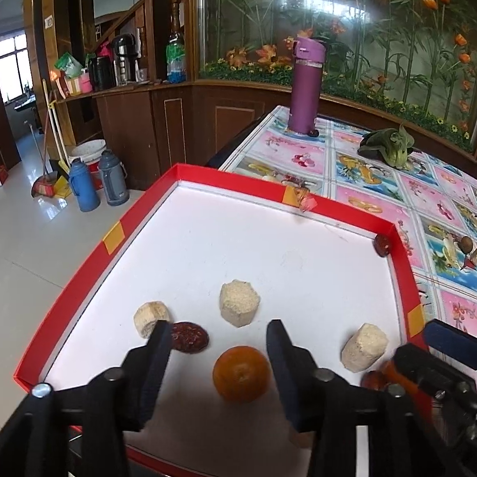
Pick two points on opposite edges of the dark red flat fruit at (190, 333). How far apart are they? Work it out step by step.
True span ≈ 2.0 cm
Endpoints: (190, 322), (190, 354)
Span in pixels = 354 − 322 = 32 px
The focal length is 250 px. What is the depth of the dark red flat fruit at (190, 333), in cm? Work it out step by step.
Depth = focal length × true span ÷ span in pixels = 250 × 2.0 ÷ 32 = 15.6 cm
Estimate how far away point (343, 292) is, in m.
0.197
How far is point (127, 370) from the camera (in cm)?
8.0
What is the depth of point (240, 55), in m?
1.008
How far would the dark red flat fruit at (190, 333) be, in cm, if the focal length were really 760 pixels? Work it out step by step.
Depth = focal length × true span ÷ span in pixels = 760 × 2.0 ÷ 32 = 47.5 cm
